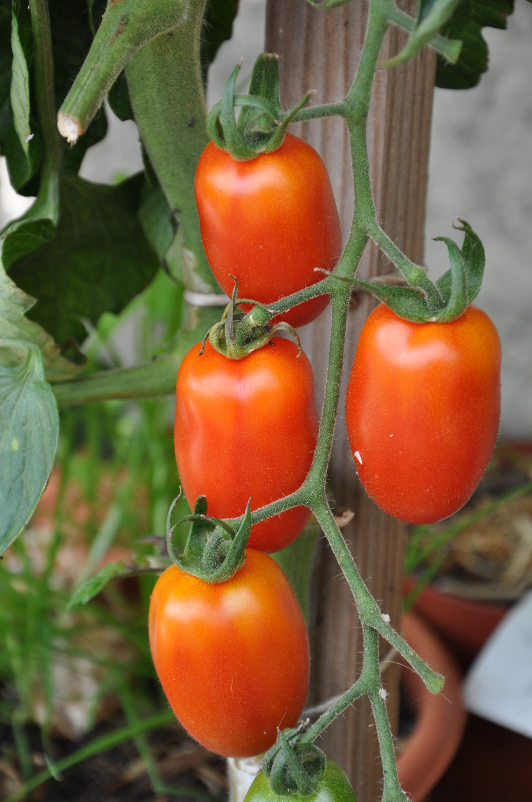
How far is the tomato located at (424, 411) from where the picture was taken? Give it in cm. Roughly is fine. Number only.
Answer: 32
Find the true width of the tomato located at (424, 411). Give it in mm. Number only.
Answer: 45
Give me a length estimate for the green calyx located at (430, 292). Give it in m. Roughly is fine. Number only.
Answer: 0.05
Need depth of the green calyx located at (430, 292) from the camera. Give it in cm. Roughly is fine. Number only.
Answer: 32
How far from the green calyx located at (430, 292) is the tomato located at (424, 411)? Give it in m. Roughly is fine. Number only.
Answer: 0.03
